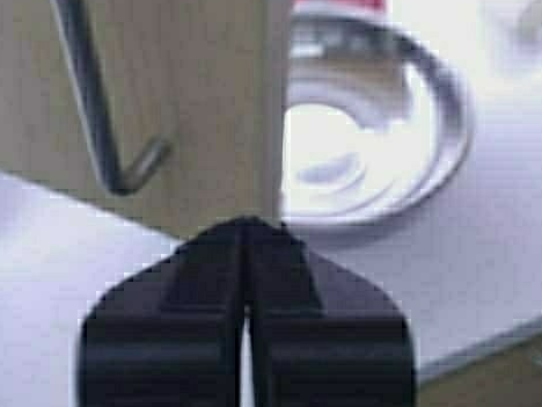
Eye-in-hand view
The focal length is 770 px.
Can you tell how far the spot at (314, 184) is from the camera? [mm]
693
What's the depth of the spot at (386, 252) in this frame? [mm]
644
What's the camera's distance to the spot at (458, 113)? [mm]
701
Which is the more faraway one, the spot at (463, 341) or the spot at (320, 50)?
spot at (320, 50)
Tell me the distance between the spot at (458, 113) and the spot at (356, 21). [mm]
141
